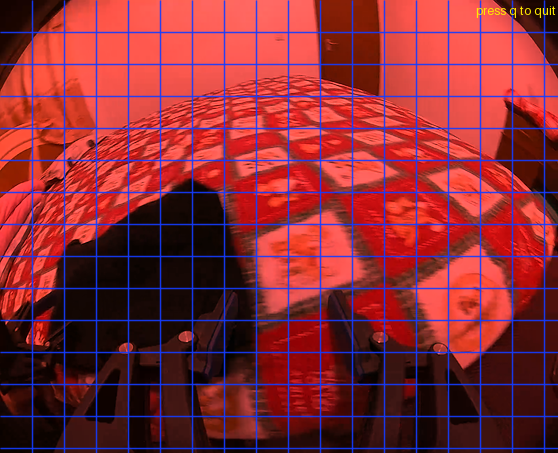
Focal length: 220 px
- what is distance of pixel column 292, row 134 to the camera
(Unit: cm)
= 37.0
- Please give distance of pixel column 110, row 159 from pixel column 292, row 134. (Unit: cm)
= 64.0
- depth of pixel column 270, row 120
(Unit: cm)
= 46.2
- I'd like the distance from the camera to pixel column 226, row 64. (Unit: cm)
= 160.9
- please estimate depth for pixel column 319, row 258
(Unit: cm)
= 15.5
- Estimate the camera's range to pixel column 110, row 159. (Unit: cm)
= 53.2
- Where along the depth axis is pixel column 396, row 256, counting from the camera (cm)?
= 13.3
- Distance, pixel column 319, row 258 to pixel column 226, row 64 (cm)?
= 240.9
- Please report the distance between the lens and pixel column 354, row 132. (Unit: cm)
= 33.7
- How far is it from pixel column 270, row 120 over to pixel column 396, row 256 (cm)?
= 45.7
